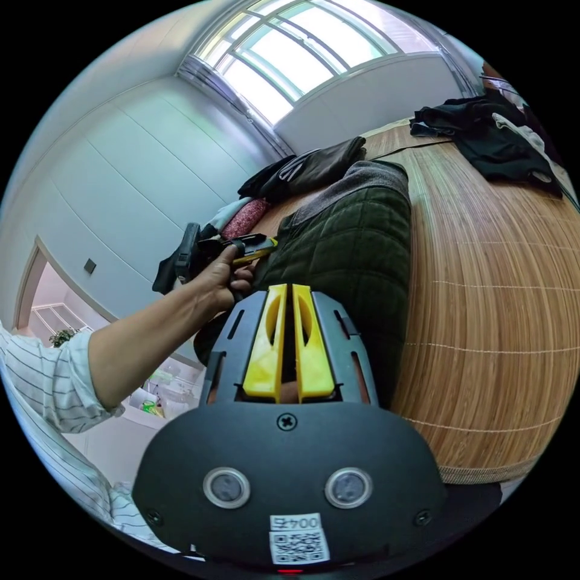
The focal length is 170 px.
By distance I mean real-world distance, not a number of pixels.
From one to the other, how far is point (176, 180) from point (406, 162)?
2195mm

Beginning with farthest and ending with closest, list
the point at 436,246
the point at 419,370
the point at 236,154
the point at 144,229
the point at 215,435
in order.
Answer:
1. the point at 236,154
2. the point at 144,229
3. the point at 436,246
4. the point at 419,370
5. the point at 215,435

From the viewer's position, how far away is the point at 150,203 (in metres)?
1.281

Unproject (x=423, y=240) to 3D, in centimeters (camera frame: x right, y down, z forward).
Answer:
(20.9, -8.7, 21.1)

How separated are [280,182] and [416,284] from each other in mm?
869

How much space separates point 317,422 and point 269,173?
121.7cm

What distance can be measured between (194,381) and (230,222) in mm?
1902

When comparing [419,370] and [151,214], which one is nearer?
[419,370]

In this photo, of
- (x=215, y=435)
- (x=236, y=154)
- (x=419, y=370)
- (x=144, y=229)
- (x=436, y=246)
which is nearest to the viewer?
(x=215, y=435)

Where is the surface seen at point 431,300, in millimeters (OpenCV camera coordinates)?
(169, 6, 163)

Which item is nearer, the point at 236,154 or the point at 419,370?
the point at 419,370

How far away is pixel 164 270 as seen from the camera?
29.57 inches

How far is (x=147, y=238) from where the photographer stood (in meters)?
1.332

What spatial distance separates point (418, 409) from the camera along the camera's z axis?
112mm

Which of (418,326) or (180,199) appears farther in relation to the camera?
(180,199)

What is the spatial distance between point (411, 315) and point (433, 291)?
0.145 ft

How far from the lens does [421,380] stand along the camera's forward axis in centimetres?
12.7

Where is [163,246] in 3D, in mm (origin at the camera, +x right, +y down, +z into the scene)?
(-1370, -522, 1465)

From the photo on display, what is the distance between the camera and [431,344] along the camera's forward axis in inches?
5.49

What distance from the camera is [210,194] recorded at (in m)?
1.727

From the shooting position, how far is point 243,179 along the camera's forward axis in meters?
1.986

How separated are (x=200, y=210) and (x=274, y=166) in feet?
4.037

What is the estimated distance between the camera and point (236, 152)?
72.15 inches
